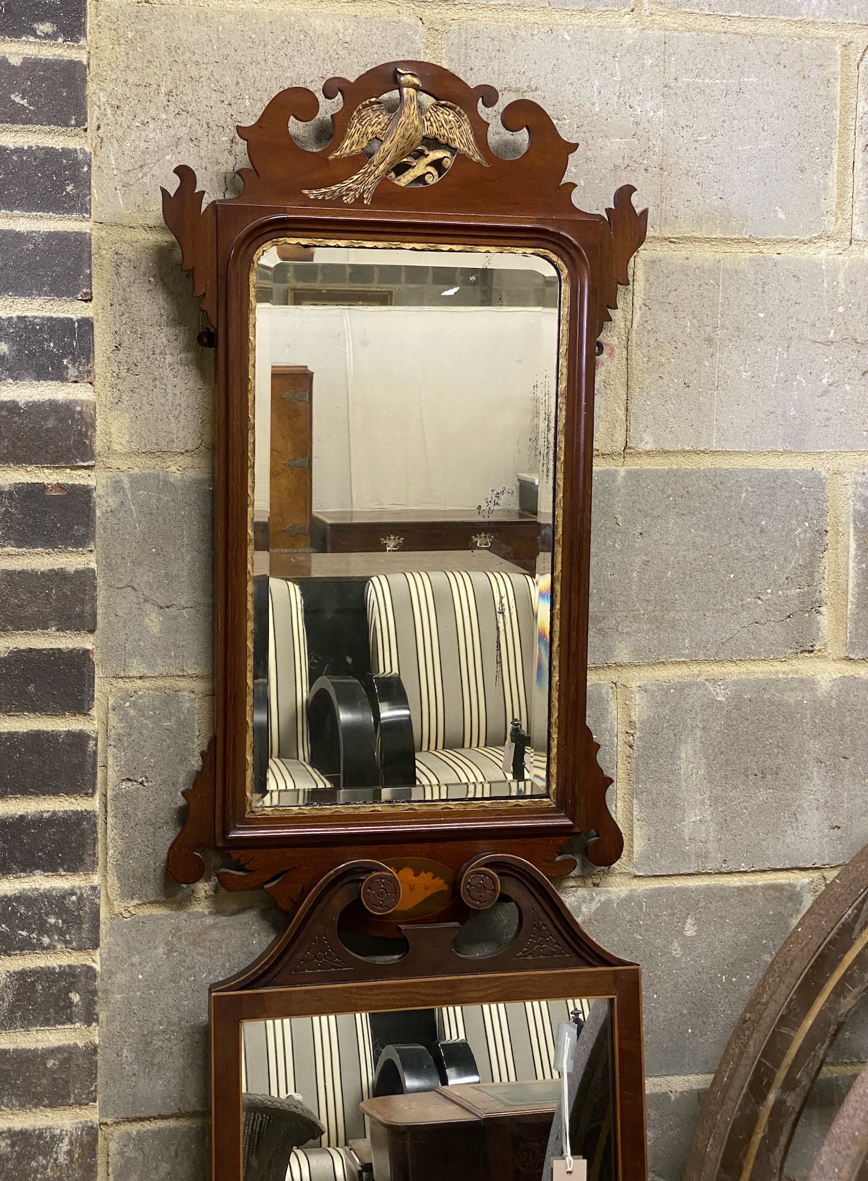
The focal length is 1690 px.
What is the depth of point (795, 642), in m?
1.87
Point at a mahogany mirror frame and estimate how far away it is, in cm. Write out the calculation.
Location: (228, 303)
Opposite edges: (382, 859), (411, 62)
Size in pixels = sqrt((411 - 382)**2 + (859 - 62)**2) = 798 px
Actual size ~ 81.3 cm
Distance = focal length * actual size / size in pixels = 1690 * 81.3 / 798 = 172.2 cm
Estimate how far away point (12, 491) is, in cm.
158.2
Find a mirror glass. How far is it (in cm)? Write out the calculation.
Location: (403, 523)
Opposite edges: (398, 802), (407, 250)
Size in pixels = sqrt((407 - 398)**2 + (802 - 250)**2) = 552 px
Actual size ~ 56.6 cm
Distance = focal length * actual size / size in pixels = 1690 * 56.6 / 552 = 173.3 cm
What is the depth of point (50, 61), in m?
1.55
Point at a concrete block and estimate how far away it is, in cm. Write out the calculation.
Location: (679, 119)
Opposite edges: (449, 48), (832, 169)
Size in pixels = sqrt((832 - 449)**2 + (169 - 48)**2) = 402 px
Actual size ~ 42.5 cm
Distance = focal length * actual size / size in pixels = 1690 * 42.5 / 402 = 178.7 cm
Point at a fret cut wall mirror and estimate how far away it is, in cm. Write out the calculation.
Location: (399, 487)
Opposite edges: (393, 859), (411, 62)
Size in pixels = sqrt((411 - 393)**2 + (859 - 62)**2) = 797 px
Actual size ~ 81.4 cm
Distance = focal length * actual size / size in pixels = 1690 * 81.4 / 797 = 172.6 cm
